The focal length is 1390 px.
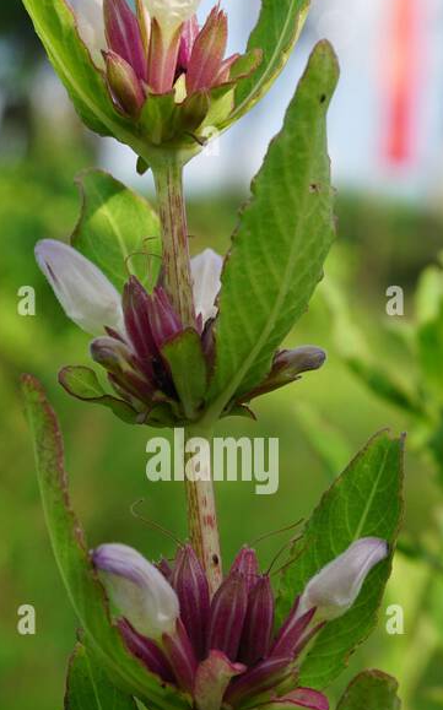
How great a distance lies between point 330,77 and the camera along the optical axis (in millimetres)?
210

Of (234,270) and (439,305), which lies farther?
(439,305)

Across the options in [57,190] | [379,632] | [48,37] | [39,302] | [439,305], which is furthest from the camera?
[57,190]

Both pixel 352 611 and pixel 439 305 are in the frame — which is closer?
pixel 352 611

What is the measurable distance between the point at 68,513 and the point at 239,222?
53 millimetres

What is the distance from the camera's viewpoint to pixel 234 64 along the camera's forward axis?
259mm

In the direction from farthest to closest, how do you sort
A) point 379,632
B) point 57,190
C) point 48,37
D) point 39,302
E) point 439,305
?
point 57,190 → point 39,302 → point 379,632 → point 439,305 → point 48,37

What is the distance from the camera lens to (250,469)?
0.41m

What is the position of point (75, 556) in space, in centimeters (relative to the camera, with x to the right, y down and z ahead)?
(-2, 3, 21)

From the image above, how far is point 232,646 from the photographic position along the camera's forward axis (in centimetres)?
24

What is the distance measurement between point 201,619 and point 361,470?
1.5 inches

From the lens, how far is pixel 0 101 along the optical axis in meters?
10.1

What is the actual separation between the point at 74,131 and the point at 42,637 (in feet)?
7.86

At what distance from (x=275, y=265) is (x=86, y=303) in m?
0.04

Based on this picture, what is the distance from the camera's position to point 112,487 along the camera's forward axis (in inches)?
83.8

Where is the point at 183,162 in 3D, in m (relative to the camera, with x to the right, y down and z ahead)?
(-0.01, -0.03, 0.26)

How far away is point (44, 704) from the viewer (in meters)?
1.59

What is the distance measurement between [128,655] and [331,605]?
0.12 feet

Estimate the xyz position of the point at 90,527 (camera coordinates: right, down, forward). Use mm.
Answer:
(-170, 224, 1790)

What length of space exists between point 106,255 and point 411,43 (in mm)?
1764

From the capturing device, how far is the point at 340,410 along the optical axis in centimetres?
273

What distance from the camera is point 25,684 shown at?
1.67 metres
